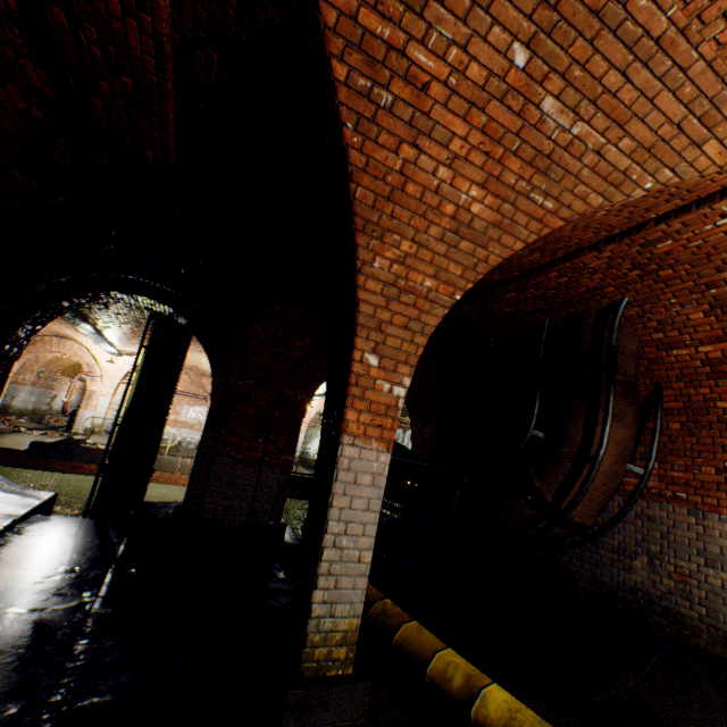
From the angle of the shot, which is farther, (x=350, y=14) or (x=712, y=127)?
(x=712, y=127)

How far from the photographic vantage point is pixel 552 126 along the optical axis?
2.49 metres

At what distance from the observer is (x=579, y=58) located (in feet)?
7.16

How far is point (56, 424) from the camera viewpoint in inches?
968

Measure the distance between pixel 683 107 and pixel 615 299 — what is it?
282 cm

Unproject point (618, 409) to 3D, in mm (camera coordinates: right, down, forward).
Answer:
(3343, 603, 4766)

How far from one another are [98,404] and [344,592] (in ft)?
66.7

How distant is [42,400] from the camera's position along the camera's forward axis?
948 inches

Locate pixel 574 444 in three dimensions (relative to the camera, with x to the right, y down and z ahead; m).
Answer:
(2.84, 1.09, 4.89)

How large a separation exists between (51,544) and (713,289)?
9564mm

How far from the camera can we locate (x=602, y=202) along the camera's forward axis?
293 centimetres

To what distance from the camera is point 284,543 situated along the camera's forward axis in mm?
7250

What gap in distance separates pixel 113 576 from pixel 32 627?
1091mm

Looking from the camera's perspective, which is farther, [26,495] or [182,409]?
[182,409]

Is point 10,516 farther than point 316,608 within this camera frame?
Yes

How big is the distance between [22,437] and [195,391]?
745cm

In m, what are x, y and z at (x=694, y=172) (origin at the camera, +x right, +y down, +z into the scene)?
(2.52, -1.46, 2.77)

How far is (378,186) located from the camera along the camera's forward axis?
2578 mm

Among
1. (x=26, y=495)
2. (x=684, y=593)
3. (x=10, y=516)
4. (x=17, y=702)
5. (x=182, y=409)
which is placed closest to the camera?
(x=17, y=702)

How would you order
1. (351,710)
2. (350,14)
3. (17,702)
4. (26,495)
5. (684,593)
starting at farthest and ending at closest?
(26,495) > (684,593) > (17,702) > (351,710) > (350,14)

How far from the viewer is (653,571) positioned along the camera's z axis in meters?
4.91

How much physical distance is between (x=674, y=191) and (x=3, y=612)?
24.5 feet

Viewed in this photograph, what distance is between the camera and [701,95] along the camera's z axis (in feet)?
7.64
